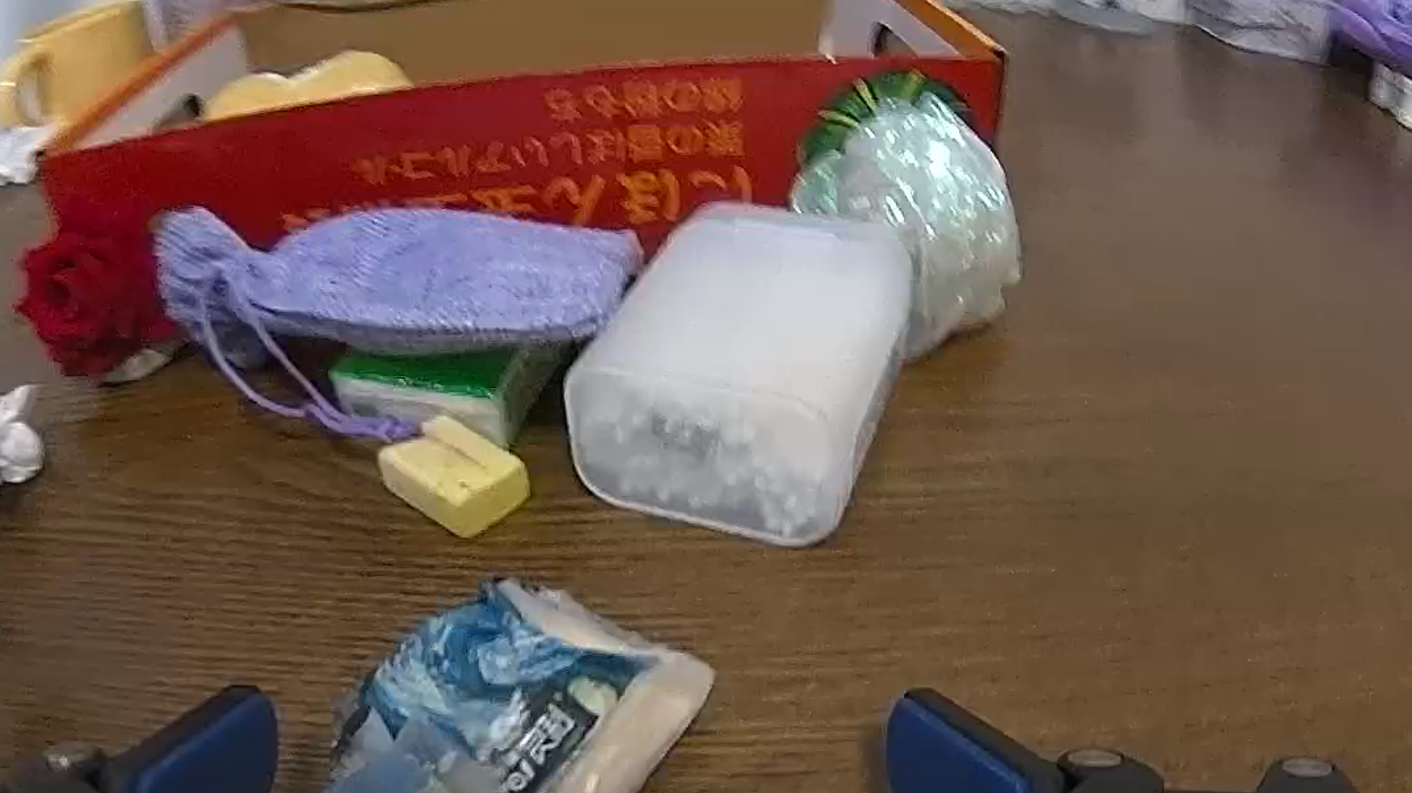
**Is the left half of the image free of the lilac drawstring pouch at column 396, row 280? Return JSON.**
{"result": "no"}

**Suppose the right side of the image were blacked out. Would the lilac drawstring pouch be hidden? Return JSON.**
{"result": "no"}

